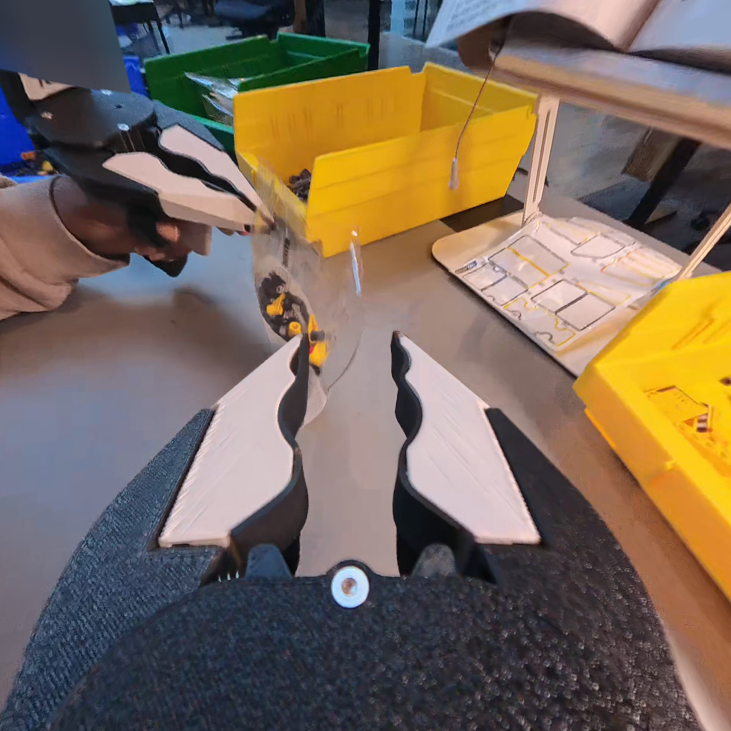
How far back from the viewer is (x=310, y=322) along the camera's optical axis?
19.0 centimetres

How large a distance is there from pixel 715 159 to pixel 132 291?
3211 millimetres

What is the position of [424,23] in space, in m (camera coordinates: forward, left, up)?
(4.519, -0.765, 4.521)

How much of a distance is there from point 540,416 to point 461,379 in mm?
59

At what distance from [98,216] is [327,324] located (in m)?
0.202

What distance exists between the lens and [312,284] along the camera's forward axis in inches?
7.17

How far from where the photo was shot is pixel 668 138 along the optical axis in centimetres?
180.0

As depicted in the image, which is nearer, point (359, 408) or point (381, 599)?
point (381, 599)

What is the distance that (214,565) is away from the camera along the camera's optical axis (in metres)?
0.057

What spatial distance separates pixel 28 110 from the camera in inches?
8.13

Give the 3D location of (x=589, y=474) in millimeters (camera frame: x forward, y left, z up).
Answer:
(214, -140, -68)

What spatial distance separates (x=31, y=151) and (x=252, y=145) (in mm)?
398

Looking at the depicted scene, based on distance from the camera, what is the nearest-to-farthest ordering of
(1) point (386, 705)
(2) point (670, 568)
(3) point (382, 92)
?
(1) point (386, 705) → (2) point (670, 568) → (3) point (382, 92)

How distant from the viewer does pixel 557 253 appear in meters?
0.331

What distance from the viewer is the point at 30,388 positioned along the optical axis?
24.7 cm

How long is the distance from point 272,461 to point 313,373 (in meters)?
0.115

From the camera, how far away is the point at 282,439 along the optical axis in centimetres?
8.3

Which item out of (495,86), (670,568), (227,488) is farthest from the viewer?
(495,86)

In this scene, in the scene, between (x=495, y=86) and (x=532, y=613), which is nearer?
(x=532, y=613)

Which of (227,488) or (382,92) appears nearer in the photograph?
(227,488)

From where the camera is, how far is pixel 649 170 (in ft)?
6.255

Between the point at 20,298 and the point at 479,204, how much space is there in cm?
48.3

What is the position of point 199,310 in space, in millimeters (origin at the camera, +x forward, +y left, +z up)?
(305, 154, 51)
